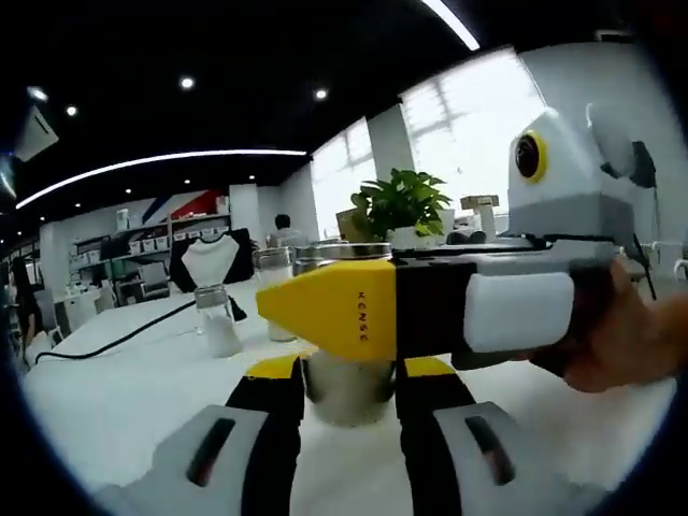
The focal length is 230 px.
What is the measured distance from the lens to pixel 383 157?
281.8cm

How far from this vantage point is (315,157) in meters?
4.153

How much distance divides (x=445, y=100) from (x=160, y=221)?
18.061 feet

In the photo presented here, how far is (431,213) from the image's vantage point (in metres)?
0.816

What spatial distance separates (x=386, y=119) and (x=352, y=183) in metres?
1.165

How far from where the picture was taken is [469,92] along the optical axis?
171.8 centimetres

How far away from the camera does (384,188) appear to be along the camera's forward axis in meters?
0.833

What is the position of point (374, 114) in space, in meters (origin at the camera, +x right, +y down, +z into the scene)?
(0.336, -2.026, 2.762)

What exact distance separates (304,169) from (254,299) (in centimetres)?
442.8

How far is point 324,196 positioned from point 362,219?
337.0cm

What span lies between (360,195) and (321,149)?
11.797ft

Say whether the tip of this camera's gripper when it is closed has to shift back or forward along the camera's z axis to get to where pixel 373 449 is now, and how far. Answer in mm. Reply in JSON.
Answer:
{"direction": "back", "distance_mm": 28}

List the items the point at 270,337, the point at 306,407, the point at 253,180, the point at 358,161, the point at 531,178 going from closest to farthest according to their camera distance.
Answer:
the point at 531,178 < the point at 306,407 < the point at 270,337 < the point at 358,161 < the point at 253,180

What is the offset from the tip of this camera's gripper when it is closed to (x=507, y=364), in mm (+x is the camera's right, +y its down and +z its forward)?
(136, 42, 18)

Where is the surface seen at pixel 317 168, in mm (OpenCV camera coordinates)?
(-649, -1710, 4123)

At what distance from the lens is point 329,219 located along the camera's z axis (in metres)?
4.068

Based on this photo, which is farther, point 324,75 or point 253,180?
point 253,180

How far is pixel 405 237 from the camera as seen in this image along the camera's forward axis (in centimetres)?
80.4

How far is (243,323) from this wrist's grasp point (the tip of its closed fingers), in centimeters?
31.5

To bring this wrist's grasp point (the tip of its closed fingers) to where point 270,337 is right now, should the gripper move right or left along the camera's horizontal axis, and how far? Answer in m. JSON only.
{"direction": "left", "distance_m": 0.107}

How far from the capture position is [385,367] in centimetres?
8.7

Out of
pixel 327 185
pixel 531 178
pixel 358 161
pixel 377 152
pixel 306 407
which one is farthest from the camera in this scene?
pixel 327 185

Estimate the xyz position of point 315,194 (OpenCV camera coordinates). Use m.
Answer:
(-0.703, -1.231, 4.308)

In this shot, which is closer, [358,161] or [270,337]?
[270,337]

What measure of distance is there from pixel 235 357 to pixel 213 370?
3.8cm

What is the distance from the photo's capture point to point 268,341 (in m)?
0.279

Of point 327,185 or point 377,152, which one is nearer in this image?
point 377,152
